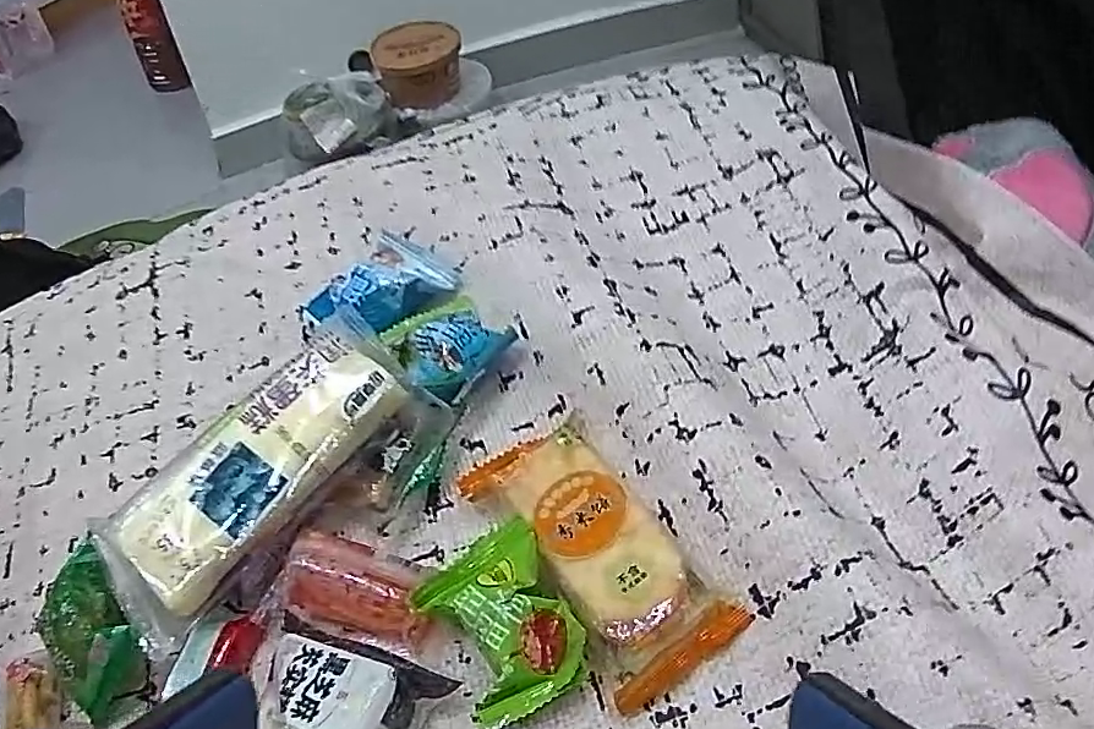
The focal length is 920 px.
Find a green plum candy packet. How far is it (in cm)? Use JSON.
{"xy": [532, 639], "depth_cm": 27.7}
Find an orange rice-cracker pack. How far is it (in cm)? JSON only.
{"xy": [614, 562], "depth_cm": 28.2}
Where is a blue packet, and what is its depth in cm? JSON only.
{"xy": [404, 280], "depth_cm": 38.1}
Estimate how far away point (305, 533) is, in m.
0.31
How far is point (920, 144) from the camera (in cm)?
37.3
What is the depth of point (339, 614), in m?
0.30
